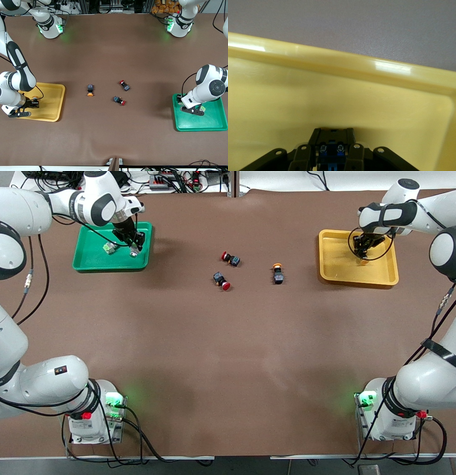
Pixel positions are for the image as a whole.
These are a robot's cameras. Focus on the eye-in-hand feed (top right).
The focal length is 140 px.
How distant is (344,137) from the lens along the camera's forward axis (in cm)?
13.5

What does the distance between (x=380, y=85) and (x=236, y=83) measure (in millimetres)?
161

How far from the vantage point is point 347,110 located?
0.15 metres

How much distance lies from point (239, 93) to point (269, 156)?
0.09m

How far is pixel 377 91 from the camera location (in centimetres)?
15.0

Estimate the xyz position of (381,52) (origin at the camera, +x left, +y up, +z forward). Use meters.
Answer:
(-0.040, 0.035, 0.143)

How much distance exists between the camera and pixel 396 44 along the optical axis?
14.2cm

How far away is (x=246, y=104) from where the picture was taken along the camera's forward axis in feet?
0.52

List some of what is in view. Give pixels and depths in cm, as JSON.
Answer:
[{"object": "yellow tray", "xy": [335, 92], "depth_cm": 15.2}]

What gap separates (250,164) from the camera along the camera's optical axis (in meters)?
0.10

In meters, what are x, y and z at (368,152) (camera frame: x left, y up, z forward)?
(-0.022, -0.056, 0.116)

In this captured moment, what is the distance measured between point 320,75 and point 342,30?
0.172 feet

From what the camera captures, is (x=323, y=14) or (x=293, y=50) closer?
(x=293, y=50)

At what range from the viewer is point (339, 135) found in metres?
0.14

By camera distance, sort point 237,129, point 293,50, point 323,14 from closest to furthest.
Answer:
1. point 293,50
2. point 323,14
3. point 237,129

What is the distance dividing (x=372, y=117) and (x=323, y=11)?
124mm

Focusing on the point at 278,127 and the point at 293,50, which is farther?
the point at 278,127

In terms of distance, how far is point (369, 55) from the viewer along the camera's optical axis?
144mm
